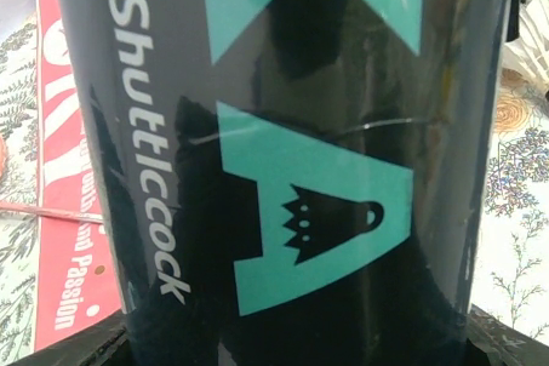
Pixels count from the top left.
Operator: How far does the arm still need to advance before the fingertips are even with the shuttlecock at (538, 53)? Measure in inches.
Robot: 10.6 inches from the fingertips.
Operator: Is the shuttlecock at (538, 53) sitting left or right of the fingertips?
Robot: Confirmed: right.
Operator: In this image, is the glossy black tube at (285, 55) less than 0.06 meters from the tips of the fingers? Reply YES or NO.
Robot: NO
